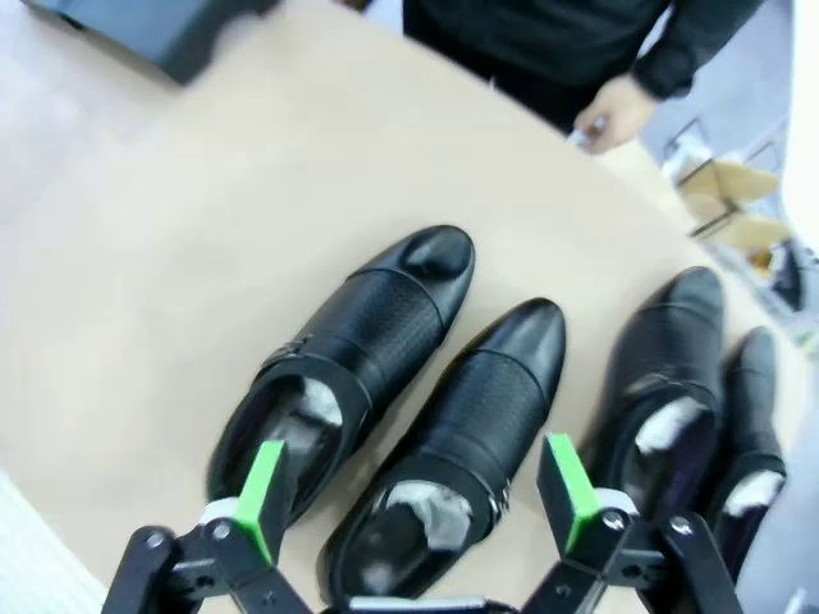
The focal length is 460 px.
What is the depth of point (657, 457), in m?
0.30
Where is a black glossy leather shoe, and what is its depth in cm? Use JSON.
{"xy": [323, 390], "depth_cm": 25.4}
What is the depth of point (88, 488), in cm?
30.6
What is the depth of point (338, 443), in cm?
25.3
